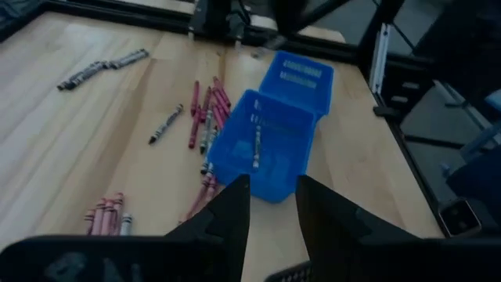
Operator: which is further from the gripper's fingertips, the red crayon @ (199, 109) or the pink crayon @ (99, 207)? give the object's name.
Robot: the red crayon
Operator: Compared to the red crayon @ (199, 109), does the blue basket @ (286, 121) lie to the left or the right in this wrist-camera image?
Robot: right
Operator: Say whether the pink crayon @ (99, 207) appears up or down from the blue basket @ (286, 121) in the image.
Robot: down
